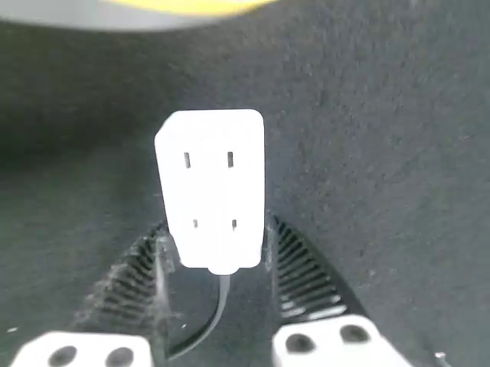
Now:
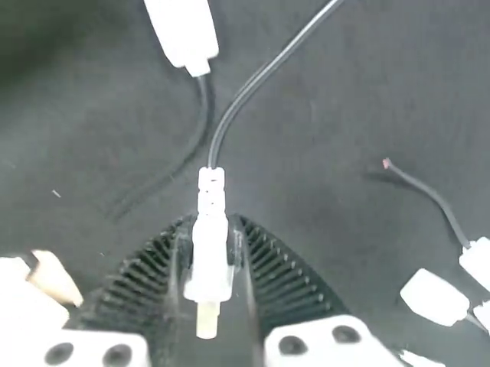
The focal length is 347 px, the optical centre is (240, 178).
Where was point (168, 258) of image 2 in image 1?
on the gripper
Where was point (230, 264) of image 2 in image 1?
moved
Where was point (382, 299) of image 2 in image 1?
out of view
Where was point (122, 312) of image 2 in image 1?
on the gripper
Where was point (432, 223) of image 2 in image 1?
out of view
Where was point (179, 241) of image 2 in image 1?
on the gripper
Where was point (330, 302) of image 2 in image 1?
on the gripper
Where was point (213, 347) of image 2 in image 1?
out of view
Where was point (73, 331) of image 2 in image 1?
on the gripper
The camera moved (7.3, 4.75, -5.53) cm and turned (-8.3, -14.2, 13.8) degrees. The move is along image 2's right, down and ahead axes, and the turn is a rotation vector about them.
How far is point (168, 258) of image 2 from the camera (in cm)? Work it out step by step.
Same point in image 1: it moves with the camera, so can't triangulate
Depth by eye ≈ 10.7 cm
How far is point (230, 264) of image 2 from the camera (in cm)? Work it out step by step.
Same point in image 1: it moved, so can't triangulate
Depth by eye ≈ 12.2 cm
